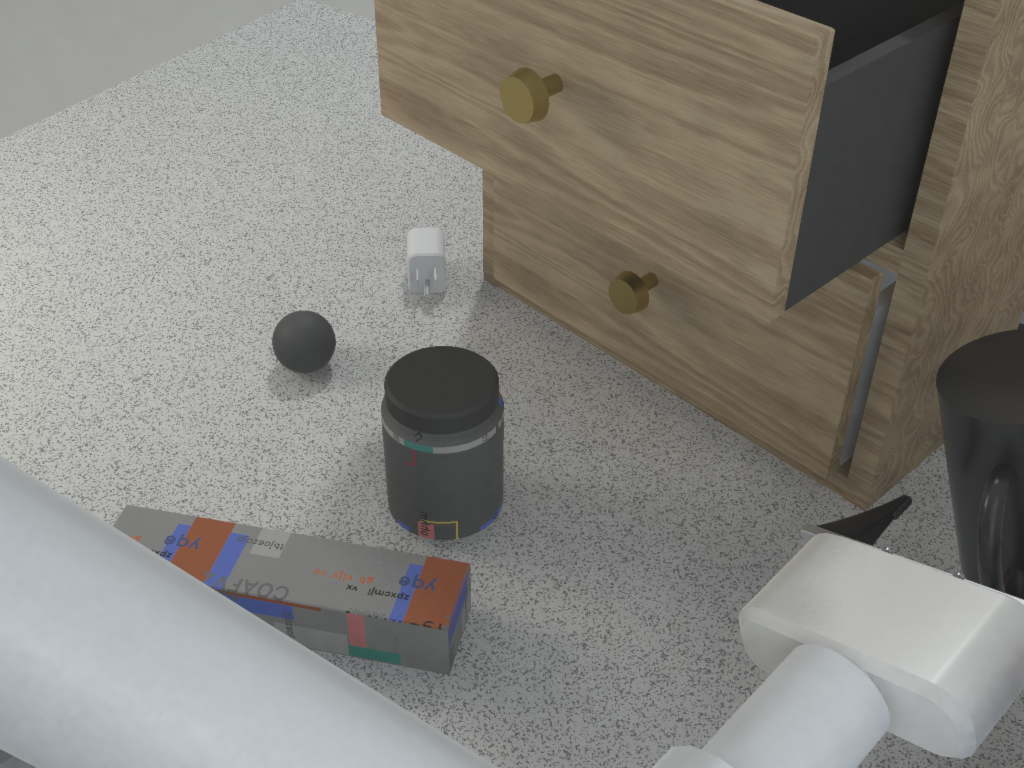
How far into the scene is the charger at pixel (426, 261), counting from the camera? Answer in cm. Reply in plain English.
That's 91.2cm.

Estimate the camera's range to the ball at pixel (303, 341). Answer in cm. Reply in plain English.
It's roughly 82.9cm from the lens.

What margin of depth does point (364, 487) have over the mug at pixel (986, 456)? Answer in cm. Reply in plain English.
About 21.9cm further away.

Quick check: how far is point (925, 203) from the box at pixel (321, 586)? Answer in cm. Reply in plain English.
My estimate is 36.8cm.

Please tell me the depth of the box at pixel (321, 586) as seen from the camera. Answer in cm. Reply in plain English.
Roughly 66.0cm from the viewpoint.

